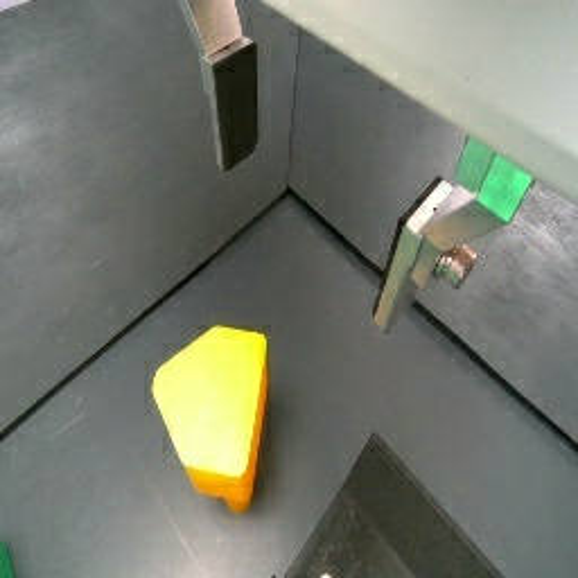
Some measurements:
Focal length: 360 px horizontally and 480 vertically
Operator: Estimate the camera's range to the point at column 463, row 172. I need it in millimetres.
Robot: 95mm
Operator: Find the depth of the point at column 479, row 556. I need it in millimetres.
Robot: 213mm
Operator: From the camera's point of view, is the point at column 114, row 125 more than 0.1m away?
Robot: Yes
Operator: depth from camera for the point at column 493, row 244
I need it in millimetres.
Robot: 266mm
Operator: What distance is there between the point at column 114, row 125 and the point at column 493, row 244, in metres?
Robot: 0.320m
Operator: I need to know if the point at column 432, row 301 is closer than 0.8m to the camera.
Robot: Yes
